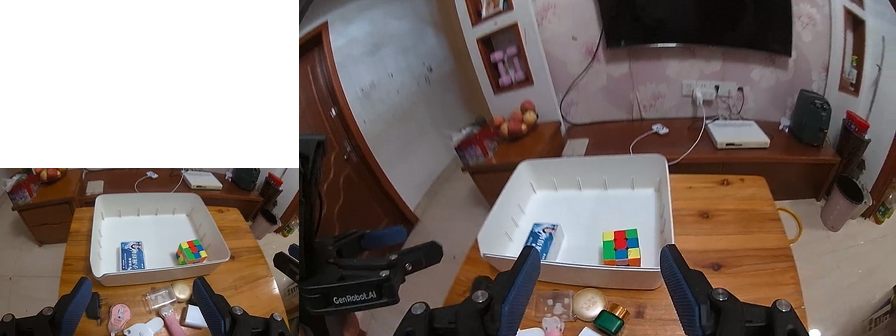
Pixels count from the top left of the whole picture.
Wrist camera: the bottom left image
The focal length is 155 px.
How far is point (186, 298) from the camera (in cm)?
32.0
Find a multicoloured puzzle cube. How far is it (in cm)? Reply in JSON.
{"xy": [191, 251], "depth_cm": 35.0}
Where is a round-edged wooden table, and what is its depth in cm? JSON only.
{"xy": [236, 286], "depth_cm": 35.2}
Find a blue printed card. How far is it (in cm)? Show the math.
Position in the image: (133, 255)
Edge pixels: (120, 256), (144, 254)
Apparent size = sqrt((144 - 120)^2 + (256 - 254)^2) = 24 px
True size: about 5.5 cm
Distance = focal length * true size / apparent size = 155 * 5.5 / 24 = 35.5 cm
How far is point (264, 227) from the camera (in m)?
1.154
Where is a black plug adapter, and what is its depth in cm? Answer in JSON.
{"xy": [94, 307], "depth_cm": 28.7}
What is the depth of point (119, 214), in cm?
46.4
